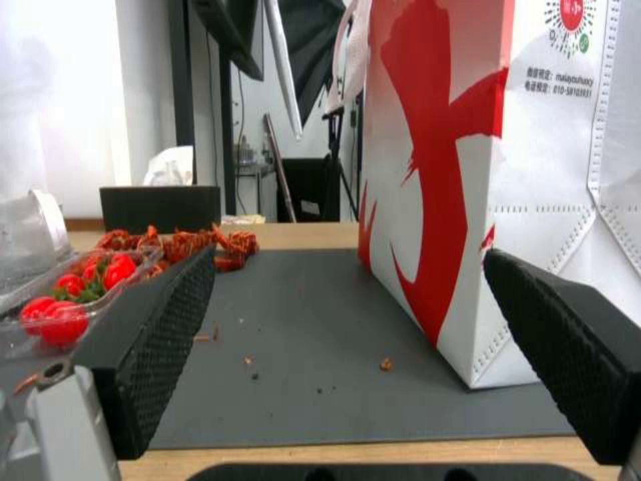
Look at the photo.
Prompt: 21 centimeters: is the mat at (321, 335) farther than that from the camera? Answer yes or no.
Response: Yes.

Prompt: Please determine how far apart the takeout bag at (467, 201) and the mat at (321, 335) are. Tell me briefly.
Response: ~15.6 centimeters

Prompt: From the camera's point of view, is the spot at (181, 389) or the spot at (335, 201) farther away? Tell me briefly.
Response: the spot at (335, 201)

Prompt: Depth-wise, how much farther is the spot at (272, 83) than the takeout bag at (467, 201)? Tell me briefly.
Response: 233.4 centimeters, approximately.

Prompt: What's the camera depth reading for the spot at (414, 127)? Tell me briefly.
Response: Somewhere near 26.5 centimeters.

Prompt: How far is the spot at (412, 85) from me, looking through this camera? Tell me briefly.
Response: Roughly 26.5 centimeters.

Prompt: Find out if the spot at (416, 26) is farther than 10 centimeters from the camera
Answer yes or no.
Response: Yes.

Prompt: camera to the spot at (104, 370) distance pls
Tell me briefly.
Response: 6.7 centimeters or so.

